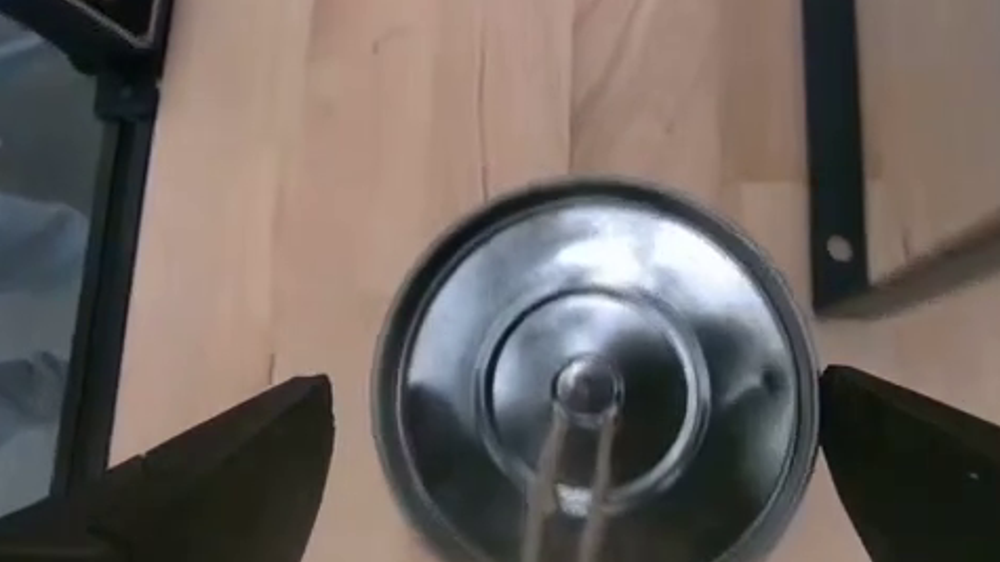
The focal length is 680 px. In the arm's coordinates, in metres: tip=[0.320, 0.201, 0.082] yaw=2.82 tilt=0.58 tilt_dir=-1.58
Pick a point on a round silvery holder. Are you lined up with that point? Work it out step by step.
Round silvery holder: pixel (592, 306)
Where the gripper would land: (585, 395)
Offset right in the picture ~ 0.003 m
Offset up in the picture ~ 0.013 m
Picture right, in the arm's axes = (cos(yaw), sin(yaw)) = (cos(2.82), sin(2.82)) = (-0.949, 0.316)
Picture up, in the arm's axes = (-sin(yaw), cos(yaw)) = (-0.316, -0.949)
Move = offset right * picture right + offset up * picture up = 0.003 * (-0.949, 0.316) + 0.013 * (-0.316, -0.949) = (-0.007, -0.011) m
New position = tip + move = (0.320, 0.201) + (-0.007, -0.011) = (0.313, 0.190) m
Distance to move = sqrt((-0.007)**2 + (-0.011)**2) = 0.013 m
Lined up (within 0.02 m)? 0.013 < 0.02, so yes
